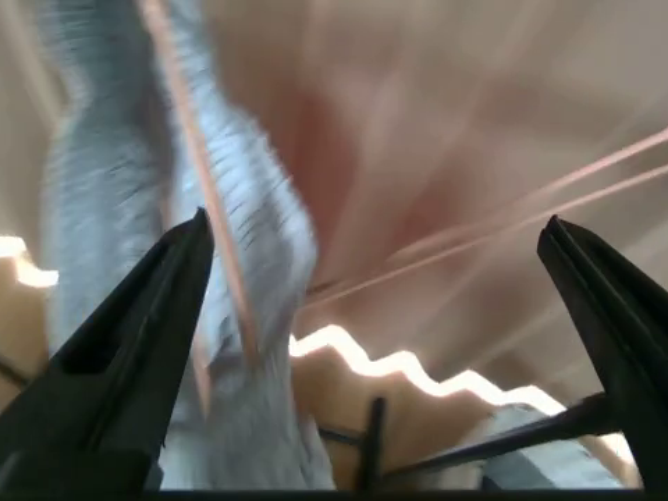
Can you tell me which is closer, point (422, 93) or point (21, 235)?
point (422, 93)

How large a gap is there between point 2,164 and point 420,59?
662 mm

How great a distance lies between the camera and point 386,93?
19.18 inches

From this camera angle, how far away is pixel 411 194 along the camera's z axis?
62.5 centimetres

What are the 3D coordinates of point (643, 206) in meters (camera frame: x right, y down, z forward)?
(0.405, -0.057, 0.571)

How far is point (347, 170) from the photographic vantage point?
60.2cm

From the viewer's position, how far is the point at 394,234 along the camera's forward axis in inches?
28.37

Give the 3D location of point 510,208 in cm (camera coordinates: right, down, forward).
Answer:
(24.6, -5.9, 62.2)

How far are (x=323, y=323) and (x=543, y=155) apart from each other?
68.2 centimetres

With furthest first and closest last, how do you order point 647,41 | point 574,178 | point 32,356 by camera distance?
point 32,356, point 574,178, point 647,41

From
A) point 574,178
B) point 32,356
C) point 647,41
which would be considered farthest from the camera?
point 32,356

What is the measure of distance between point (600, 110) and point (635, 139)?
0.06 meters

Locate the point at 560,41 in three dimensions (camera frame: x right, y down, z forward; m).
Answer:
(0.211, -0.196, 0.410)

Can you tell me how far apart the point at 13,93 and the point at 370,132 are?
1.463 feet

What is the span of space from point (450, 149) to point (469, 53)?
134mm

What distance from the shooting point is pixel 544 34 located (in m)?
0.41

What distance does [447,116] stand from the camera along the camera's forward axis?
0.50 m

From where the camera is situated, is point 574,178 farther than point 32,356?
No

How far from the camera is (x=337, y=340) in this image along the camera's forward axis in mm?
1081

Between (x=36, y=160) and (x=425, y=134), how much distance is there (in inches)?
23.09

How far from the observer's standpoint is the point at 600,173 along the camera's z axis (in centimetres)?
53.7

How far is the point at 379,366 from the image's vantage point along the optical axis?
1.08m
